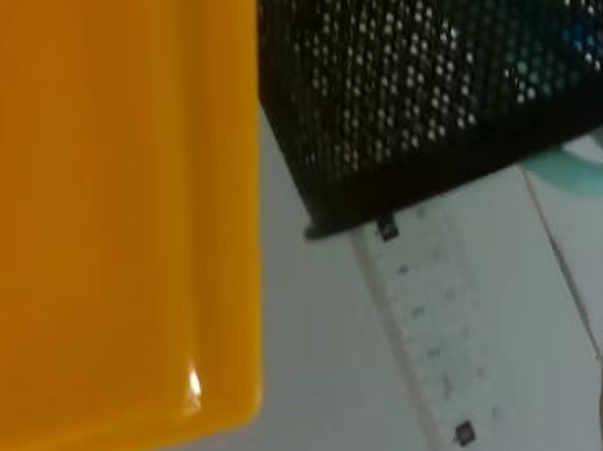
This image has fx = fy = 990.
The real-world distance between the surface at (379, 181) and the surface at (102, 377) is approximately six centimetres.
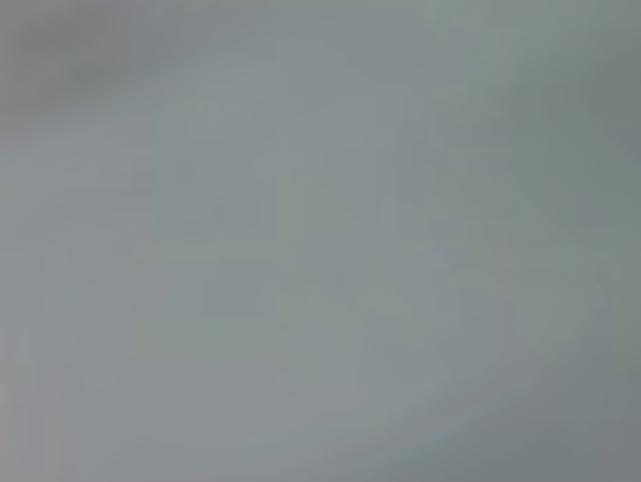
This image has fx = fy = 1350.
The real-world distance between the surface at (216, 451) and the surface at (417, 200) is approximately eight centimetres.
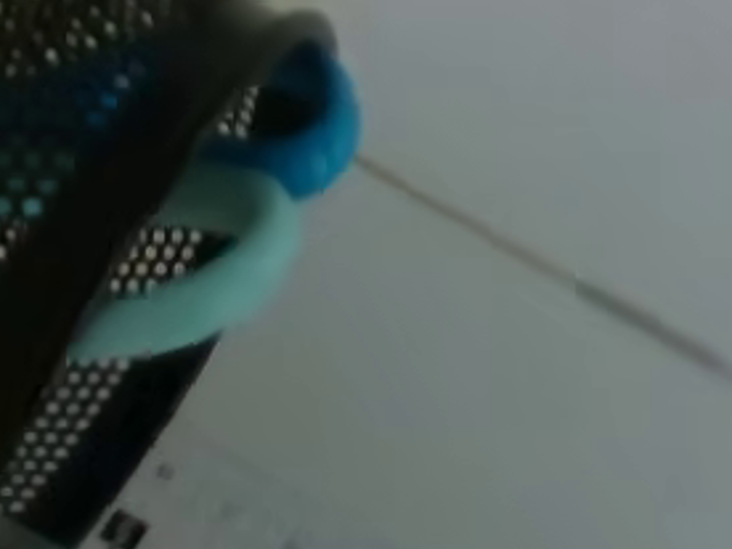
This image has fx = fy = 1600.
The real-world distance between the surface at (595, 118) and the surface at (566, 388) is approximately eleven centimetres.
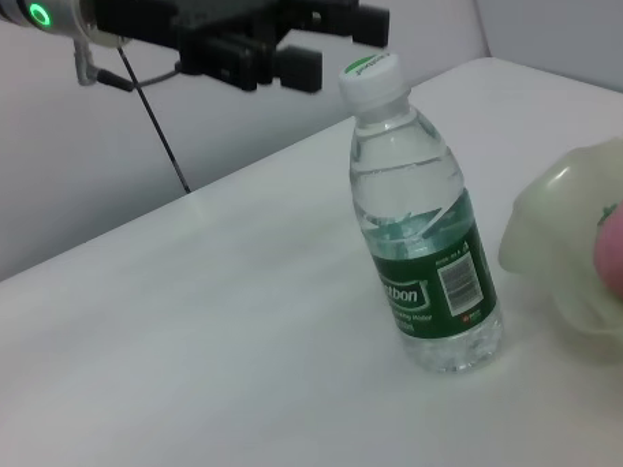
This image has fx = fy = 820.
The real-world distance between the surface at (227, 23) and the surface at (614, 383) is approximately twenty-six centimetres.
